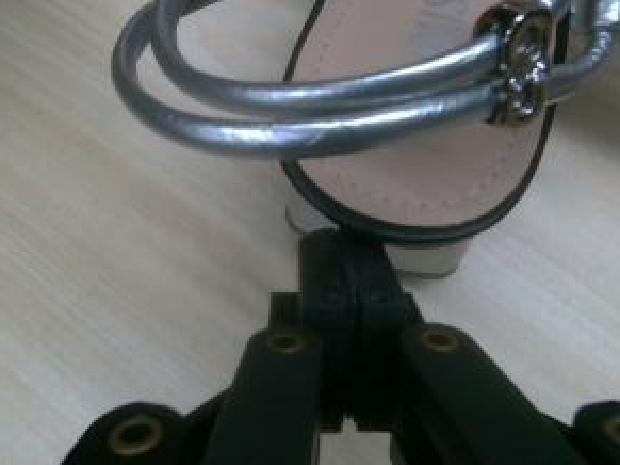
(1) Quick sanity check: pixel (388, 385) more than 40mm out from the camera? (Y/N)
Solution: Y
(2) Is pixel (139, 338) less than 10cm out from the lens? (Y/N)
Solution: N
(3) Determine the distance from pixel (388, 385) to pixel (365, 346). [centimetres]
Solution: ~0.8cm
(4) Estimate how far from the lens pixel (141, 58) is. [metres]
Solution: ~0.165m
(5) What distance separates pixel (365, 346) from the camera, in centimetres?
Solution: ~7.7cm
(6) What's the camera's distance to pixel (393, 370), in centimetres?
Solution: ~7.7cm
